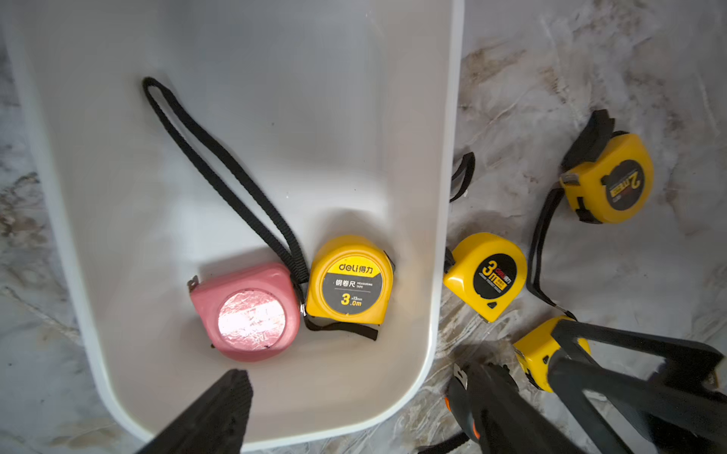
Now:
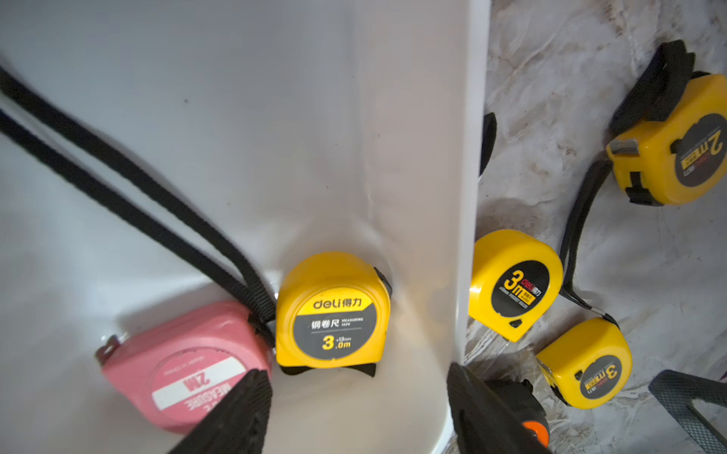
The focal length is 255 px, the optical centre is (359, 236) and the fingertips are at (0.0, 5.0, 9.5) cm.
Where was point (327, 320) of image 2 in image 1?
[347, 280]
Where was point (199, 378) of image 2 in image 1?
[251, 313]
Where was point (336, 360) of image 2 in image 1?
[349, 315]
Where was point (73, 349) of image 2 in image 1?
[170, 280]
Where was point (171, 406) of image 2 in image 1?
[229, 333]
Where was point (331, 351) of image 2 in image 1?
[346, 306]
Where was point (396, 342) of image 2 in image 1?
[395, 312]
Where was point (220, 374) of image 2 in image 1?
[266, 313]
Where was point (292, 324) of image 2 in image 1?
[323, 279]
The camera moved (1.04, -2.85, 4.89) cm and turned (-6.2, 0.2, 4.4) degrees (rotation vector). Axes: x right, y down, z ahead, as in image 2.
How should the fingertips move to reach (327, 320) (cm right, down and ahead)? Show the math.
Same point in image 1: (347, 280)
Lens distortion: small
With the camera's turn undone = (347, 280) rotated by (6.2, -0.2, -4.4) degrees = (349, 253)
Disparity in y = 253 − 320 = -67 px
Pixels from centre = 253 − 236 = 17 px
Depth = (focal length × move down − pixels from centre × move ahead) ÷ disparity = (255 × (-2.85) − 17 × 4.89) ÷ (-67) = (-726.75 − 83.13) ÷ (-67) = -809.88 ÷ (-67) = 12.1 cm
Right of the camera ≈ -1.5 cm
Down from the camera ≈ 3.7 cm
From the fingertips = (right, down, depth) − fingertips = (-1.5, 3.7, 12.1) − (0.0, 5.0, 9.5) = (-1.5, -1.3, 2.6) cm
Between the fingers? no
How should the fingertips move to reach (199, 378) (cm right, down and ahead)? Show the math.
Same point in image 1: (251, 313)
Lens distortion: small
With the camera's turn undone = (251, 313) rotated by (6.2, -0.2, -4.4) degrees = (258, 292)
Disparity in y = 292 − 378 = -86 px
Pixels from centre = 292 − 236 = 56 px
Depth = (focal length × move down − pixels from centre × move ahead) ÷ disparity = (255 × (-2.85) − 56 × 4.89) ÷ (-86) = (-726.75 − 273.84) ÷ (-86) = -1000.59 ÷ (-86) = 11.6 cm
Right of the camera ≈ -7.3 cm
Down from the camera ≈ 6.0 cm
From the fingertips = (right, down, depth) − fingertips = (-7.3, 6.0, 11.6) − (0.0, 5.0, 9.5) = (-7.3, 1.0, 2.1) cm
Between the fingers? no
